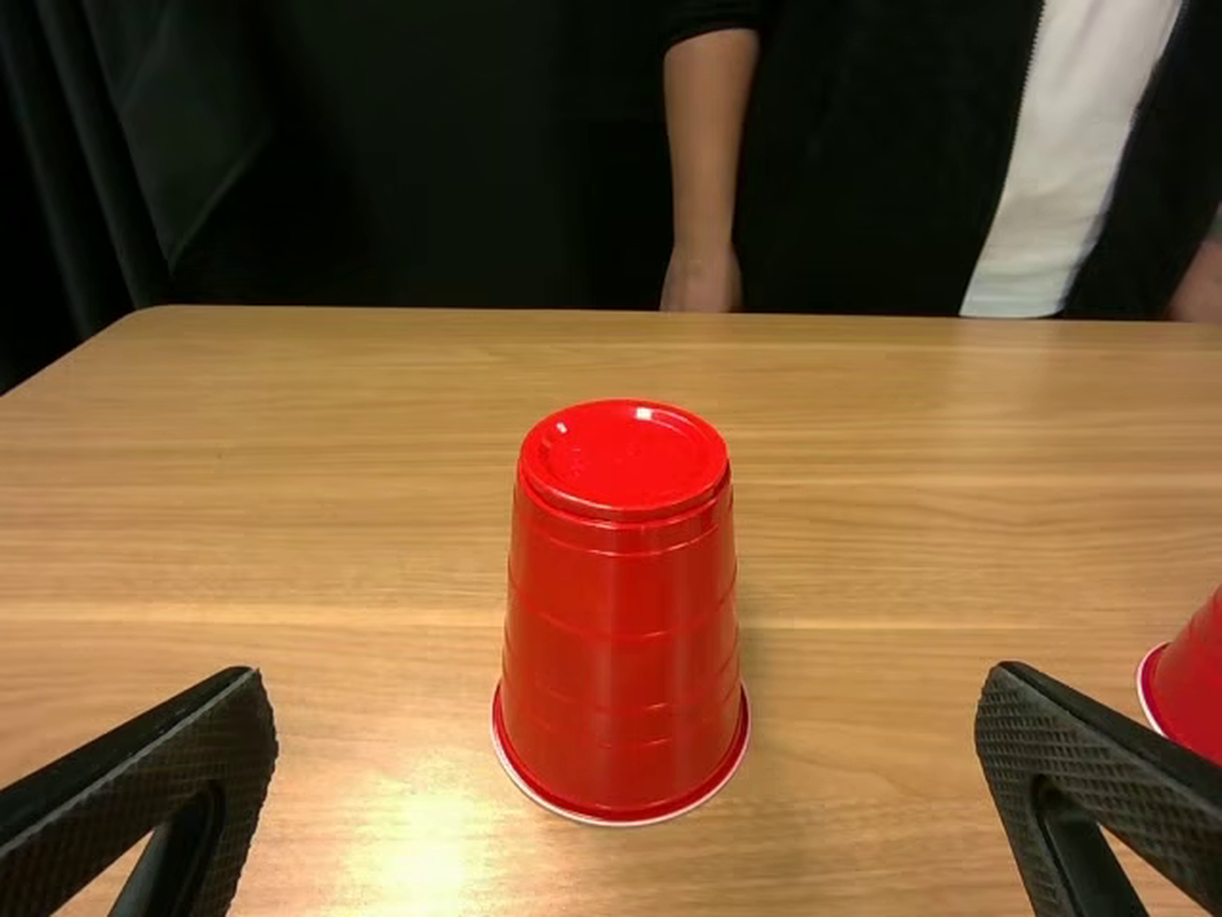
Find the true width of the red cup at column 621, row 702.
7.0 centimeters.

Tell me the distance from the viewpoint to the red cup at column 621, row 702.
22.0 centimeters.

